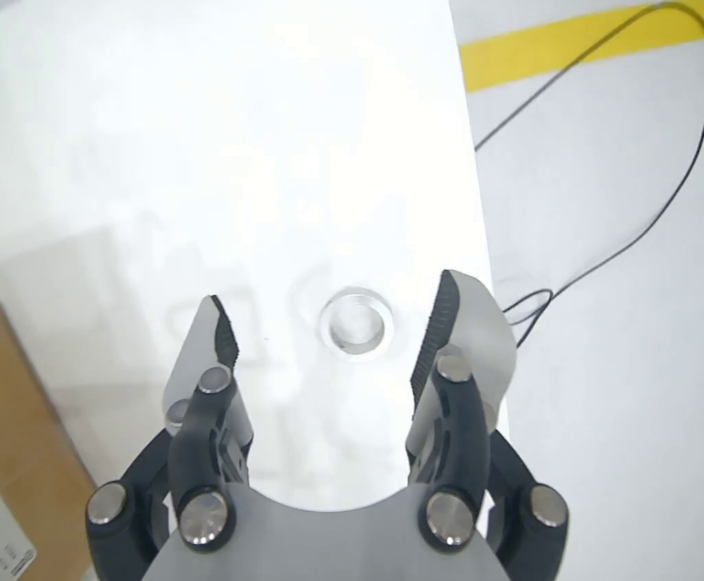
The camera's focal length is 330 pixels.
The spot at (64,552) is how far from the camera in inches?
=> 9.4 in
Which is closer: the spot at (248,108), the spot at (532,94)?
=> The spot at (248,108)
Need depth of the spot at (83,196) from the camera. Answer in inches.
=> 7.9 in
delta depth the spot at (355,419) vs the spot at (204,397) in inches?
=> 6.8 in
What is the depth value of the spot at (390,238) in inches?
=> 8.3 in
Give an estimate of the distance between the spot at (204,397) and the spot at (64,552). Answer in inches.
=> 11.6 in
